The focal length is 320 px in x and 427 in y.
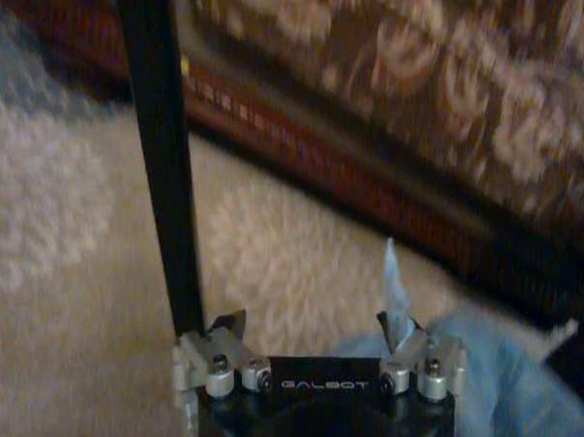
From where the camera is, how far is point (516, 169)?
0.740 metres

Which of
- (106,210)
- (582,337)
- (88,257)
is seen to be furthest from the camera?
(582,337)

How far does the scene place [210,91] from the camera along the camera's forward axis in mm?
686

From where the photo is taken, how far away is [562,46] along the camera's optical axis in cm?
134.0

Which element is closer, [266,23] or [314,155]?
[266,23]

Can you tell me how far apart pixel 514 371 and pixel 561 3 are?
1.520 meters

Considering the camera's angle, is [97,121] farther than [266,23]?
Yes

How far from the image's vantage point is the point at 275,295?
61.7 cm

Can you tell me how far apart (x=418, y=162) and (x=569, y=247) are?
1.633ft

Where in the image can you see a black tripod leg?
(160, 155)

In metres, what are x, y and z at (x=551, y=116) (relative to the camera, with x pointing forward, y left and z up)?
(0.731, -0.614, 0.182)

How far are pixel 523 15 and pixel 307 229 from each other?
1.190 meters

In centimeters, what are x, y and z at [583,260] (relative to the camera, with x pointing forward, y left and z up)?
(103.1, -97.4, -10.5)

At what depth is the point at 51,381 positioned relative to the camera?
361mm

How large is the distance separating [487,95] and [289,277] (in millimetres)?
516

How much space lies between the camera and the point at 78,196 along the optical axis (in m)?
0.529

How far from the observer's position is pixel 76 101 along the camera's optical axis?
66.8 cm

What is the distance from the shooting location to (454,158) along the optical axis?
0.705m
